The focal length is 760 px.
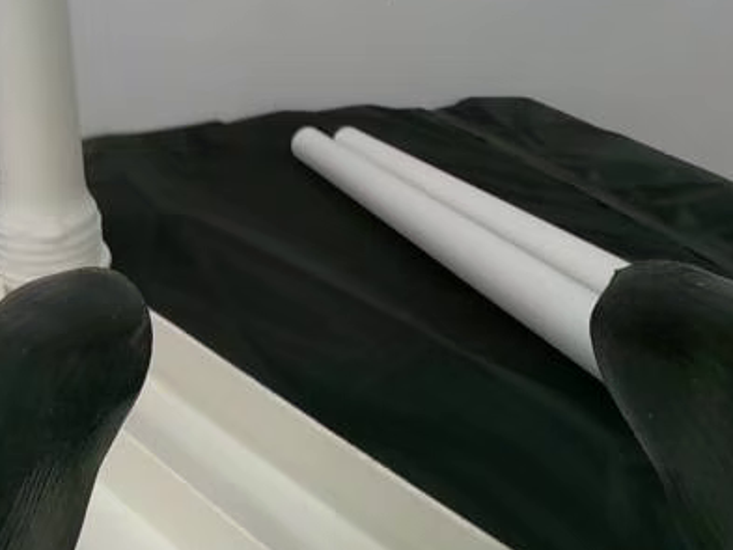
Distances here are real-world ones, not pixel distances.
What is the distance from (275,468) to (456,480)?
63mm

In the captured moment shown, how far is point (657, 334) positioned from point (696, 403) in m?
0.011

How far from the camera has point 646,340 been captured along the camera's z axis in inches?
3.57

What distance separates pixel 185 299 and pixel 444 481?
0.443 ft

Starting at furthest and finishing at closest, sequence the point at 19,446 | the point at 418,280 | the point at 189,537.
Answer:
the point at 418,280
the point at 189,537
the point at 19,446

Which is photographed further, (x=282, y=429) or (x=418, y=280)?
(x=418, y=280)

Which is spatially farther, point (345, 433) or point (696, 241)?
point (696, 241)

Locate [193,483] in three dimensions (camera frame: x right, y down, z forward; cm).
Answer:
(-5.3, 6.3, 22.8)

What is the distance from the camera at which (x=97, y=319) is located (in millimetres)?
81

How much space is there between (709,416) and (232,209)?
34.2 centimetres

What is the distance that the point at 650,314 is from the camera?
0.092 meters

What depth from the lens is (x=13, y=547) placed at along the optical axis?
62mm

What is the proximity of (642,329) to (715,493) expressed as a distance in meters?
0.021

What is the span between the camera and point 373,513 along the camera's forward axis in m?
0.223

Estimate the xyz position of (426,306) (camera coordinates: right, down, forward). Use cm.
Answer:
(2.8, 1.5, 35.5)

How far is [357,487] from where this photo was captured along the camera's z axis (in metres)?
0.227

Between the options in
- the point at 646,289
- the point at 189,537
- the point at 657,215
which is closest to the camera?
the point at 646,289

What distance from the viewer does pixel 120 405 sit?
0.083m

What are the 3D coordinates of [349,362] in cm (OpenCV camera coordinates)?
(-0.7, 3.5, 30.6)

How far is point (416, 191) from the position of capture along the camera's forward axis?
0.410 meters

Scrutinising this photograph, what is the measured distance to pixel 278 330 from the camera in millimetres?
315

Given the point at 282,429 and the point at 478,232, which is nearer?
the point at 282,429

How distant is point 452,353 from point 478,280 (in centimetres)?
5.1
